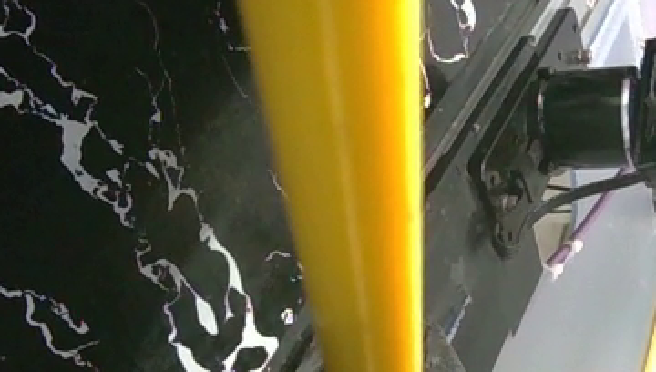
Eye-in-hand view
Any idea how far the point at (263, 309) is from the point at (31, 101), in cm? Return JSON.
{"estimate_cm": 11.1}
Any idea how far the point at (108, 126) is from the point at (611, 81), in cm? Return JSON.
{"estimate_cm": 32.2}
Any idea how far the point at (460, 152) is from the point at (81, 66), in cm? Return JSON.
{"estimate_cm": 23.8}
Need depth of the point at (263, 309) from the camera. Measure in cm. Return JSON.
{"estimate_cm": 28.4}
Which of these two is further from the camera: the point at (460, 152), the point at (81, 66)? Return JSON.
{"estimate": "point at (460, 152)"}
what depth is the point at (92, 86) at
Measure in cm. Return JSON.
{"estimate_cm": 22.8}
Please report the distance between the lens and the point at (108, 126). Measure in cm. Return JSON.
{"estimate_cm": 23.2}
